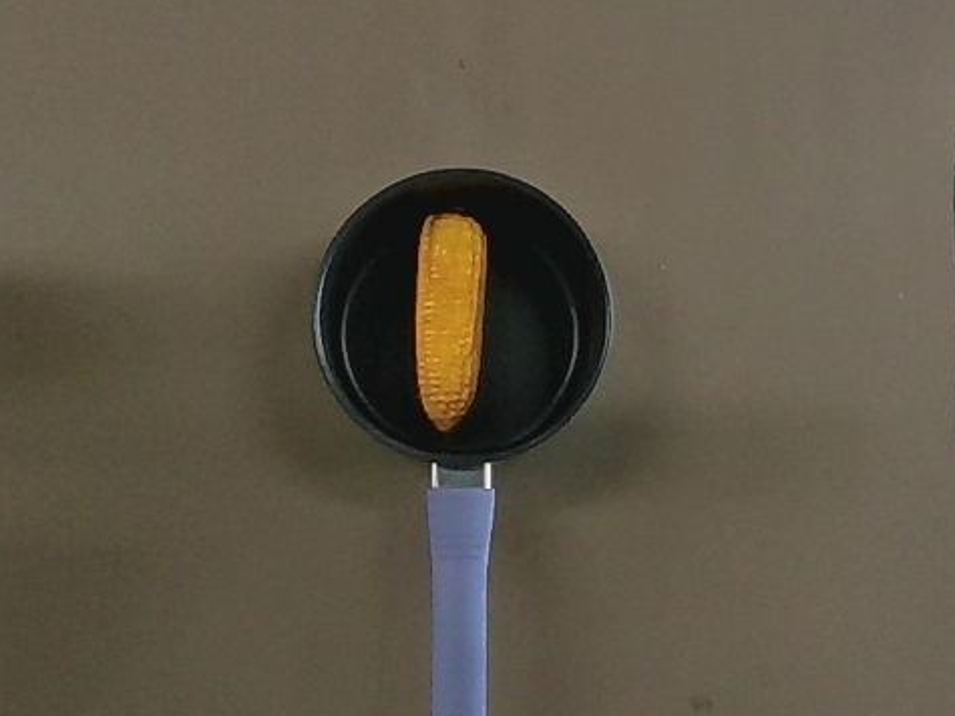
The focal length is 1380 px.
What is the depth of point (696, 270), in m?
0.886
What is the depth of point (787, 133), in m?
0.897
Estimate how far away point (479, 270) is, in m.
0.854
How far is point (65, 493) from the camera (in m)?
0.862
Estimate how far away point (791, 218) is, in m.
0.893
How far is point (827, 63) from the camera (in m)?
0.906
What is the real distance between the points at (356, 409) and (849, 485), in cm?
31.4
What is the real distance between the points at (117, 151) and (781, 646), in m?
0.526
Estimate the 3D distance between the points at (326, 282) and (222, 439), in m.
0.121
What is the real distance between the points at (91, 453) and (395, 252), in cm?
22.9
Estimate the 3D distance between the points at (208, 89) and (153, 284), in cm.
13.2
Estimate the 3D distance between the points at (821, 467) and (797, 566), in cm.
6.3
